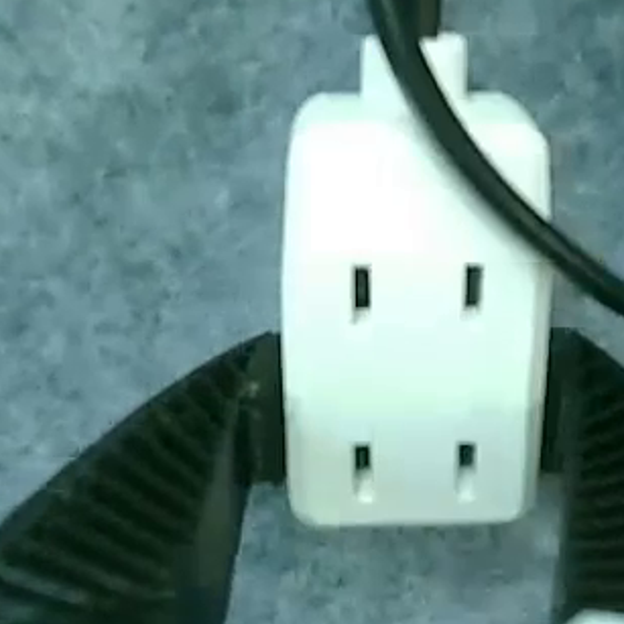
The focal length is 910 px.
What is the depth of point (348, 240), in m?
0.11
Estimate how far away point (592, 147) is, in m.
0.12
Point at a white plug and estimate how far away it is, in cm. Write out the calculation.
Position in the image: (413, 299)
Opposite edges: (283, 282), (551, 282)
Size in the image = 551 − 283 = 268 px
Real size ≈ 3.2 cm
Depth = focal length × real size / size in the image = 910 × 3.2 / 268 = 10.9 cm
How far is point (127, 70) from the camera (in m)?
0.12
